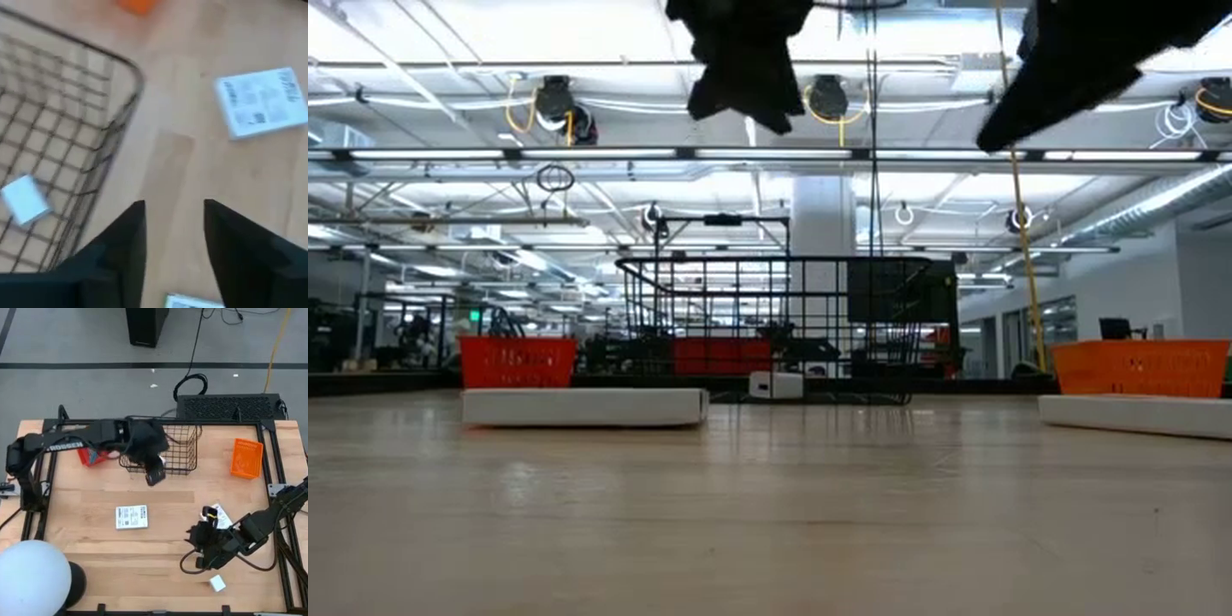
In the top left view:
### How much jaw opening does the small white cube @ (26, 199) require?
3.6 centimetres

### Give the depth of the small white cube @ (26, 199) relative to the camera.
Around 29.2 centimetres.

